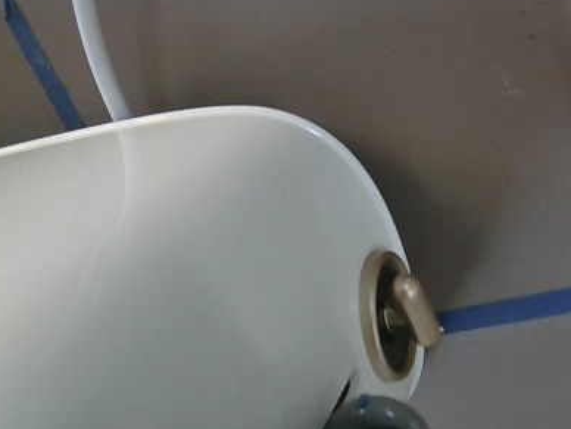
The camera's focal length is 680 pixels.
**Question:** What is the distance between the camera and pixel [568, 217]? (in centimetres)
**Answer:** 21.3 cm

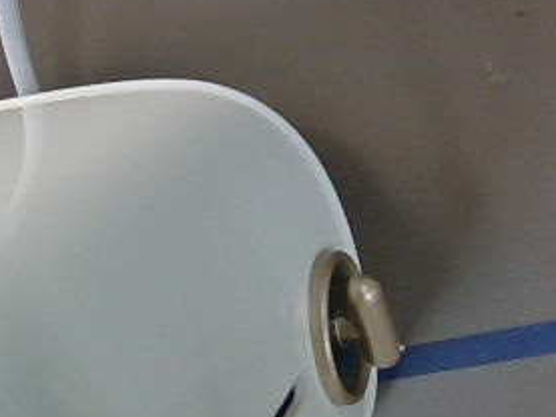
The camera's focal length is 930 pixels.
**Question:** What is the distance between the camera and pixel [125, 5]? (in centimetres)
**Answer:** 27.3 cm

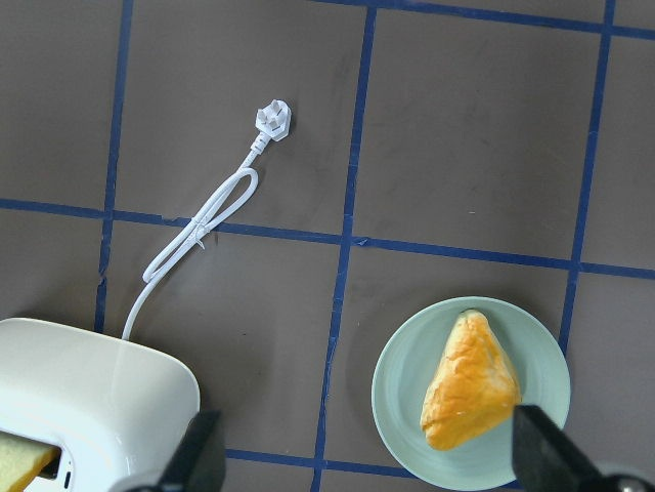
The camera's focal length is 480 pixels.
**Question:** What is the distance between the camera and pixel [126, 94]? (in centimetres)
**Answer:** 48.0 cm

